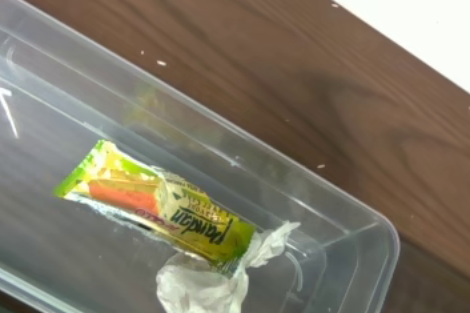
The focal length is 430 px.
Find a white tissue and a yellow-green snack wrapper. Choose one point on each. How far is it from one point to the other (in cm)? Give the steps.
White tissue: pixel (203, 296), depth: about 28.5 cm
Yellow-green snack wrapper: pixel (135, 192), depth: about 30.1 cm
Gap in the image plane: about 8.5 cm
Depth gap = 30.1 - 28.5 = 1.6 cm
Distance = sqrt(gap in the image plane^2 + depth gap^2) = sqrt(8.5^2 + 1.6^2) = 8.6 cm
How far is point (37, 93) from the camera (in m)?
0.320
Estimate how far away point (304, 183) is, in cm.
26.4
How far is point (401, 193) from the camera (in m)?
0.391
